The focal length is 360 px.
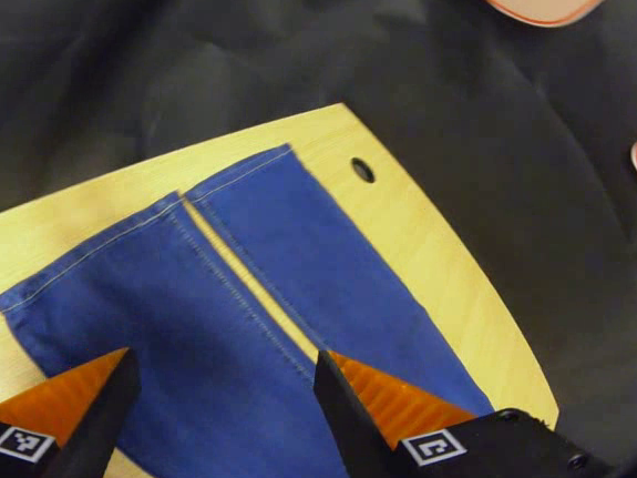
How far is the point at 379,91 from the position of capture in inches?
27.43

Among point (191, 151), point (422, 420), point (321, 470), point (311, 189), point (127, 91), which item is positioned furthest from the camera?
point (127, 91)

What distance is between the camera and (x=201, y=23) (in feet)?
1.981

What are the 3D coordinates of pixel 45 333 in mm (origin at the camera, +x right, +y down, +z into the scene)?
(-191, 86, 194)

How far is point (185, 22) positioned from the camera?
589 millimetres

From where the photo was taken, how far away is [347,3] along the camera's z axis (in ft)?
1.858

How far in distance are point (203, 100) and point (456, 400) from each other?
2.856 feet

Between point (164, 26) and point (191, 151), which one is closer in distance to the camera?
point (191, 151)

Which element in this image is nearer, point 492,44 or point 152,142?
point 492,44

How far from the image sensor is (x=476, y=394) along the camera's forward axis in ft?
1.701

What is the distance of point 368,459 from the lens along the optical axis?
0.276ft

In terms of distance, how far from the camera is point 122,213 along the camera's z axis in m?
0.288

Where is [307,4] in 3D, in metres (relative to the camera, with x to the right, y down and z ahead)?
(0.011, -0.538, 0.584)

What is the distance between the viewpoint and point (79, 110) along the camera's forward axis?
645 millimetres

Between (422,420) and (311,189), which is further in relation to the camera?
(311,189)

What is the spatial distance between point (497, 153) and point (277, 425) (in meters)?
0.649

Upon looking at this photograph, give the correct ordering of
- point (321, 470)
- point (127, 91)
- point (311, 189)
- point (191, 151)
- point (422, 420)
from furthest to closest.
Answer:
point (127, 91) > point (311, 189) > point (191, 151) > point (321, 470) > point (422, 420)

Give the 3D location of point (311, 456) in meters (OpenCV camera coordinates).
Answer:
(0.010, 0.237, 0.285)

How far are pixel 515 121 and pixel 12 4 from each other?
88.8 centimetres

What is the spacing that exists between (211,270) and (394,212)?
40.5 centimetres

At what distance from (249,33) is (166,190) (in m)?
0.546

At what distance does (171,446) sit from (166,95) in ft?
2.670

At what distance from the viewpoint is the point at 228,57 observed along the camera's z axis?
0.686 meters
